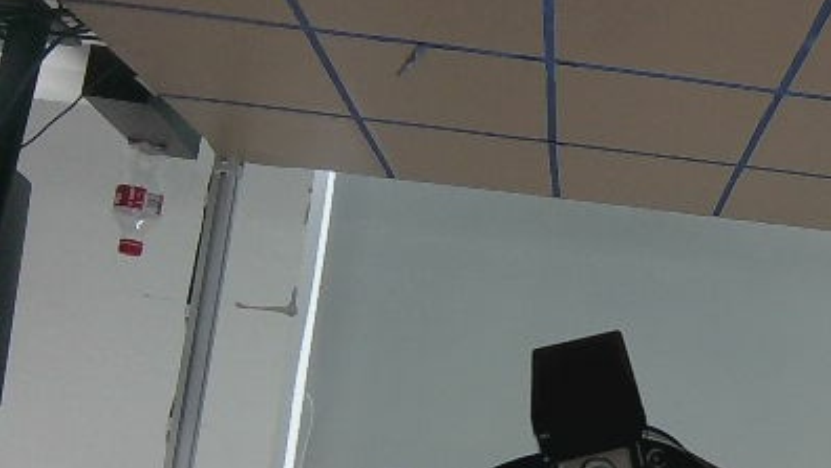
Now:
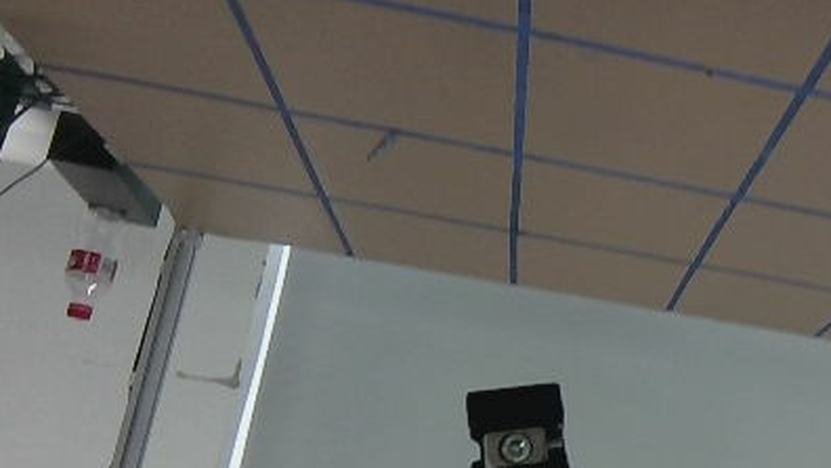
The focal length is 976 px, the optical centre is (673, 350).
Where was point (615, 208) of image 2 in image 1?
[655, 112]
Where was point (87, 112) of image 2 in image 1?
[114, 44]
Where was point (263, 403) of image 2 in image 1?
[321, 330]
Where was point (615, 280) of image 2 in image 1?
[659, 187]
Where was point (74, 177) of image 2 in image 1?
[110, 112]
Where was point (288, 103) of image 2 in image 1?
[312, 22]
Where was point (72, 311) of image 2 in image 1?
[123, 247]
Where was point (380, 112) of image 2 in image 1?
[406, 24]
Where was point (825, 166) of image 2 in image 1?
out of view
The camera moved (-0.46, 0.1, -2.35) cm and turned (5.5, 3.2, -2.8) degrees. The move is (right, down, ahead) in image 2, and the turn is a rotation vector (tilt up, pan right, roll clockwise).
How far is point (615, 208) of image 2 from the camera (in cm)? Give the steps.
Match in image 1: (655, 112)
Lens distortion: small
Without the rotation = (655, 112) rotated by (-5.5, -3.2, 2.8) degrees = (610, 207)
Parallax in x = 610 - 615 = -5 px, too small to triangulate
Depth by eye ≈ 113.2 cm
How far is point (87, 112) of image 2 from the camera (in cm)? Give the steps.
Match in image 1: (114, 44)
Lens distortion: small
Without the rotation = (114, 44) rotated by (-5.5, -3.2, 2.8) degrees = (69, 108)
Parallax in x = 69 - 87 = -18 px
Pixels from centre = 69 - 673 = -604 px
Depth = (focal length · move right - pixels from centre · move ahead) / parallax = (976 · (-0.46) - (-604) · (-2.35)) / (-18) = (-448.96 - 1419.4) / (-18) = -1868.36 / (-18) = 103.8 cm
